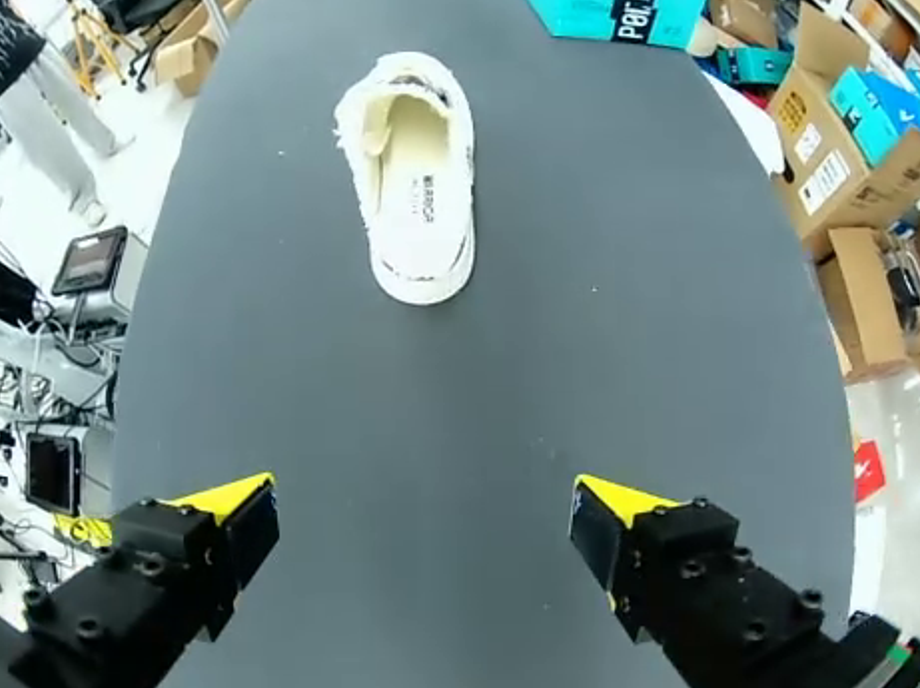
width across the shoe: 0.085 m
